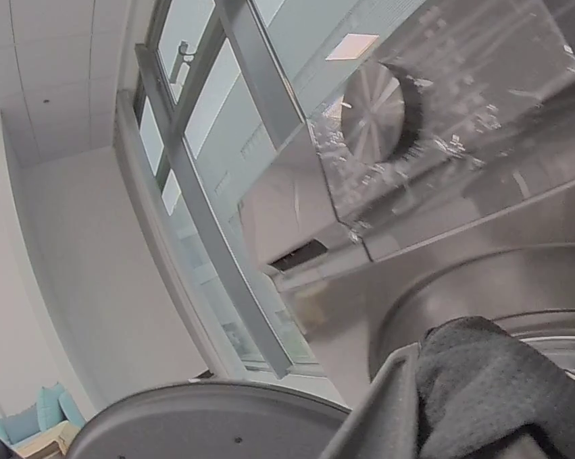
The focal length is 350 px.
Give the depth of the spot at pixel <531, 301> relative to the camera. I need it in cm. 17.1 centimetres
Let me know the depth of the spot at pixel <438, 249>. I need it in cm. 20.3 centimetres
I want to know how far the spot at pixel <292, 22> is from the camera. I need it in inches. 54.2 inches
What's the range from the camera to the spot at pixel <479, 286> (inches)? 7.8 inches
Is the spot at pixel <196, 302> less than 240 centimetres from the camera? no
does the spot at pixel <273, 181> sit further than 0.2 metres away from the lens yes
